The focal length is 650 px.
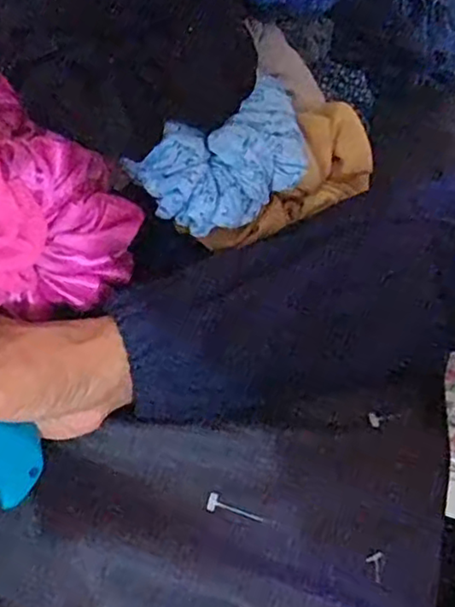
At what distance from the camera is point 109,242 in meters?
0.328

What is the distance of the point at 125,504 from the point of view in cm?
32.5

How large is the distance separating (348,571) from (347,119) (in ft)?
0.776

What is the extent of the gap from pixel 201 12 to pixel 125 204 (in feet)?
0.395

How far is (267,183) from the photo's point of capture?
1.095 feet

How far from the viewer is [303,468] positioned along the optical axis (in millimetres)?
345

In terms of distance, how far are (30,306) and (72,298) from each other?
0.022 meters

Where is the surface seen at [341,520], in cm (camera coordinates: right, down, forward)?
(5.5, 10.4, 33.7)

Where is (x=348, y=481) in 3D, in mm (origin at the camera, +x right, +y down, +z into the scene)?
(60, 88, 345)

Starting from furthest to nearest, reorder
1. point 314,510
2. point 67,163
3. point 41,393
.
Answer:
1. point 314,510
2. point 67,163
3. point 41,393

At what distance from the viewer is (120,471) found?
1.082 feet

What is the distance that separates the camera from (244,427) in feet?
1.146

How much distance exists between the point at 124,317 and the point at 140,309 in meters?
0.010

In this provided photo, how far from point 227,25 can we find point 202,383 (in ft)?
0.662

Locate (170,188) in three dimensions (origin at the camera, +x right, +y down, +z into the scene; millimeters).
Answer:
(-29, -59, 328)

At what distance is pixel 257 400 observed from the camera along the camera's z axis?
35.9cm

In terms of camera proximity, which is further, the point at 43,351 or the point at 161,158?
the point at 161,158

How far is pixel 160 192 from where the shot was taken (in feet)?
1.081

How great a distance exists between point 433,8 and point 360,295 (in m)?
0.213

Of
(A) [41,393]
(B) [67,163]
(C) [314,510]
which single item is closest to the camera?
(A) [41,393]

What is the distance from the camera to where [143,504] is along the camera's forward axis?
32.7cm

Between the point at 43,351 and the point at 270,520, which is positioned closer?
the point at 43,351
